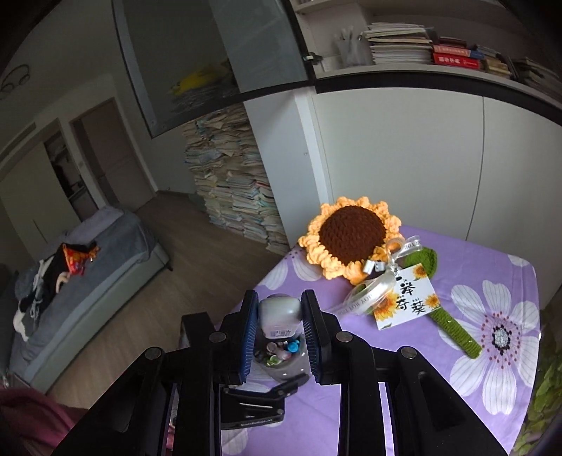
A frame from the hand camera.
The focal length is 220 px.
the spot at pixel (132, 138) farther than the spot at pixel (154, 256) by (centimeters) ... 146.1
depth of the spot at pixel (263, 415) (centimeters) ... 17.1
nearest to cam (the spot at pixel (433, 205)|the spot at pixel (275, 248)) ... spot at pixel (433, 205)
